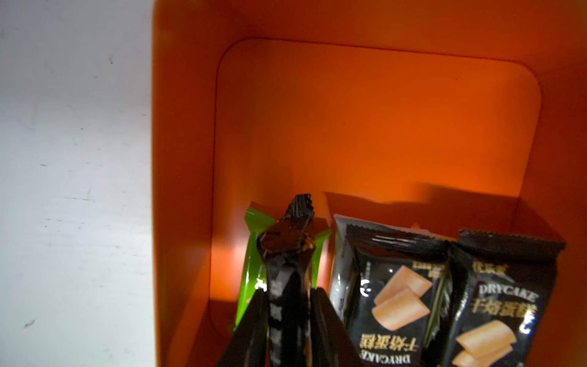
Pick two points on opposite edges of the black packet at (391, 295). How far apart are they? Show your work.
Physical size ≈ 4.4 cm
Edge pixels: (351, 294), (437, 298)
Size in pixels = sqrt((437 - 351)^2 + (298 - 294)^2) = 86 px
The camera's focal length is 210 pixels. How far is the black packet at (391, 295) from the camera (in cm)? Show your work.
Distance = focal length * physical size / size in pixels = 210 * 4.4 / 86 = 10.7 cm
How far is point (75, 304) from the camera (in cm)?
14.6
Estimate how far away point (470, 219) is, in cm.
12.7
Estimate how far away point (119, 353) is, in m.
0.15
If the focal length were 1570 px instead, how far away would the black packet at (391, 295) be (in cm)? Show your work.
Distance = focal length * physical size / size in pixels = 1570 * 4.4 / 86 = 80.3 cm
